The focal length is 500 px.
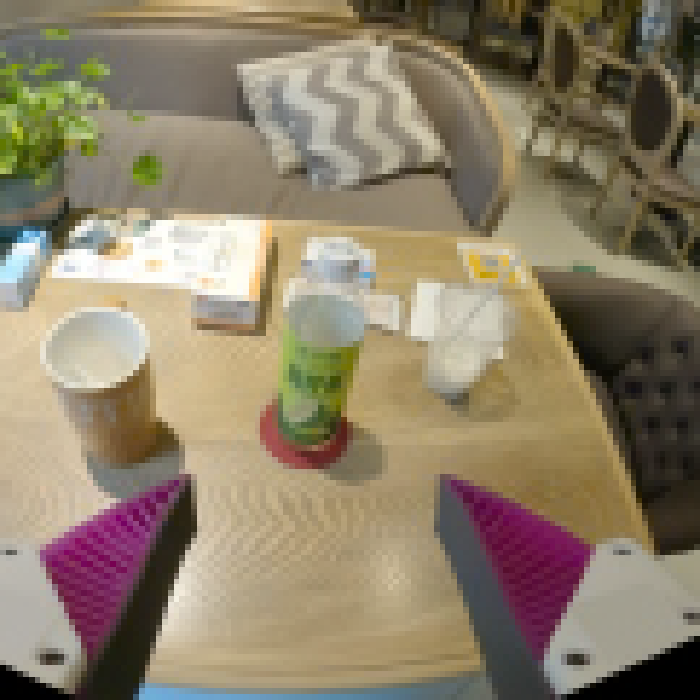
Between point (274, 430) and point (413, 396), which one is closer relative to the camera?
point (274, 430)

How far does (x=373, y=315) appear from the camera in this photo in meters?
0.637

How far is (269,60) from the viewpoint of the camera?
4.342 ft

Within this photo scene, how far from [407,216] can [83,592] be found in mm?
1225

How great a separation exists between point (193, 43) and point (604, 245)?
216.4cm

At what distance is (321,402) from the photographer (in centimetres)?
42.3

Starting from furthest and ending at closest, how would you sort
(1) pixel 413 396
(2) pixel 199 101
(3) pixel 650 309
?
(2) pixel 199 101, (3) pixel 650 309, (1) pixel 413 396

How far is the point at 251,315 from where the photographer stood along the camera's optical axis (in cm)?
56.3

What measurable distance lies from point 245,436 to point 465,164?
43.15 inches

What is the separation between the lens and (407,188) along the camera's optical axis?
1.312 meters

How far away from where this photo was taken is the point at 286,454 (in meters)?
0.482

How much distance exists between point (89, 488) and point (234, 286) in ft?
0.890

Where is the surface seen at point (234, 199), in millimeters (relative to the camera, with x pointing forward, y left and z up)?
(1177, 283, 365)

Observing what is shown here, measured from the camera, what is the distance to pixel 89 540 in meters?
0.102

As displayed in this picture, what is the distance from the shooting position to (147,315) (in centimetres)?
56.9

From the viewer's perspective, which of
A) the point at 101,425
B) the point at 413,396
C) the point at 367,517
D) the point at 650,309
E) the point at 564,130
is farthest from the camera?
the point at 564,130

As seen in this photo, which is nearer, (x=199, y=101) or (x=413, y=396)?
(x=413, y=396)

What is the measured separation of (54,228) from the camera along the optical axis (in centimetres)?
63.0

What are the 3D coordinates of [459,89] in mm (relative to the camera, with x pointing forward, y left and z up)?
(1326, -336, 757)

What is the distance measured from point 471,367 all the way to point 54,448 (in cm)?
43.2

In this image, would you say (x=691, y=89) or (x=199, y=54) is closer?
(x=199, y=54)

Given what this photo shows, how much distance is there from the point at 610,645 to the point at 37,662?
9.6 cm

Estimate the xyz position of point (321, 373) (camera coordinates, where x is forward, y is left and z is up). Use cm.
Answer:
(39.5, 2.2, -1.8)
